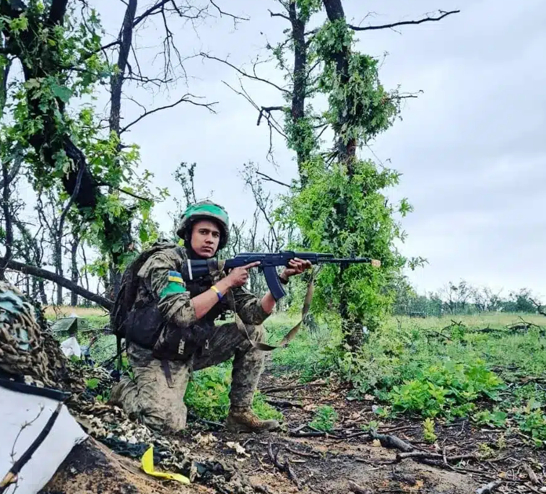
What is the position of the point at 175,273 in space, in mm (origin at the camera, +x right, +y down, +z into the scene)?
(-783, 213, 4104)

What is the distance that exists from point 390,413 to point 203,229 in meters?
3.00

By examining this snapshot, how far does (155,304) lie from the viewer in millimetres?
4313

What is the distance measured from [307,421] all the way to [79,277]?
3826mm

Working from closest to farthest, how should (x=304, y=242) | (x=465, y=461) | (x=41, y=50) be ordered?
(x=465, y=461) < (x=41, y=50) < (x=304, y=242)

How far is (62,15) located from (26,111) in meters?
1.10

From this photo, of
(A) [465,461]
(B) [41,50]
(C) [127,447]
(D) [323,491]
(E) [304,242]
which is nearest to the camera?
(C) [127,447]

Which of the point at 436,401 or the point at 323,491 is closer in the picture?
the point at 323,491

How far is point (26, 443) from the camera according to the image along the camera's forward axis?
7.04 feet

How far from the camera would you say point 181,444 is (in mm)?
3821

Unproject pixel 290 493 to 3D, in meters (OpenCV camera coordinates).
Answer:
(0.11, 1.60, 3.33)

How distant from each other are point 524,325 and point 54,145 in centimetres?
1216

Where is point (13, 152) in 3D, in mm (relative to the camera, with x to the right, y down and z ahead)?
(-2659, -965, 5234)

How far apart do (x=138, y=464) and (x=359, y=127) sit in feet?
21.2

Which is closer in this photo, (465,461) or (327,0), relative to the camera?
(465,461)

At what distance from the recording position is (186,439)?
4.16 meters

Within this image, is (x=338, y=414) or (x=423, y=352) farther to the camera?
(x=423, y=352)

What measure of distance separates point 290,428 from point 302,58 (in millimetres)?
11763

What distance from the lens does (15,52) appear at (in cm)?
502

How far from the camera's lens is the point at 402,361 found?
7336mm

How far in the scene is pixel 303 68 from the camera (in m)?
13.9

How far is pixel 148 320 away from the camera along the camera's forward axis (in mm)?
4293

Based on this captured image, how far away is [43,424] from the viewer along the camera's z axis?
224 cm
